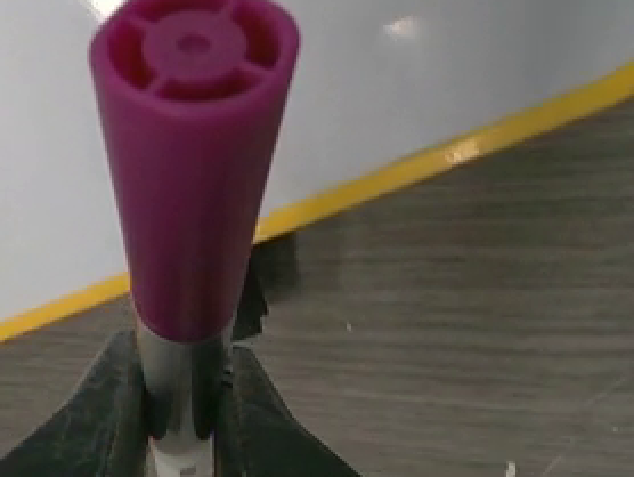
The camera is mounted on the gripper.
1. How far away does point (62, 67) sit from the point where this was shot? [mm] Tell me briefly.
The camera sees point (62, 67) at a depth of 186 mm.
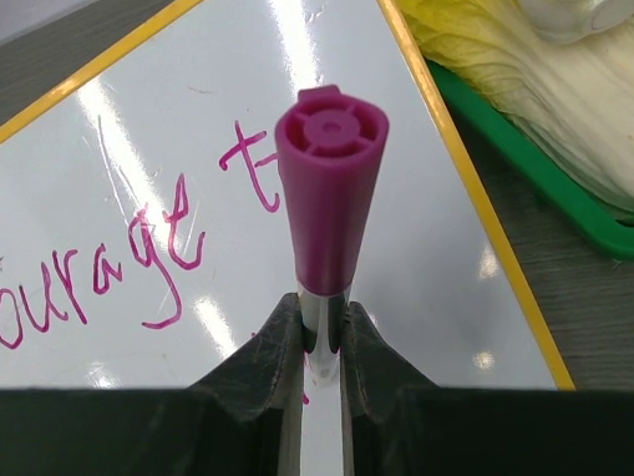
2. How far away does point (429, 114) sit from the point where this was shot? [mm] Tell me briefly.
The camera sees point (429, 114) at a depth of 172 mm.
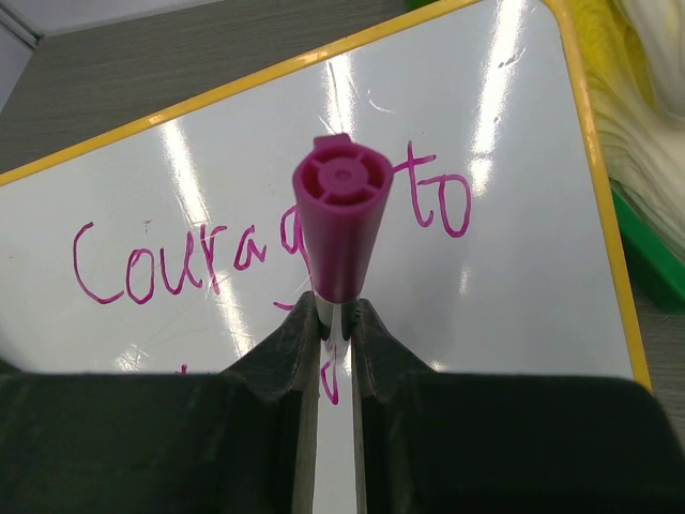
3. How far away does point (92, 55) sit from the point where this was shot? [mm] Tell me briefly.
The camera sees point (92, 55) at a depth of 584 mm.
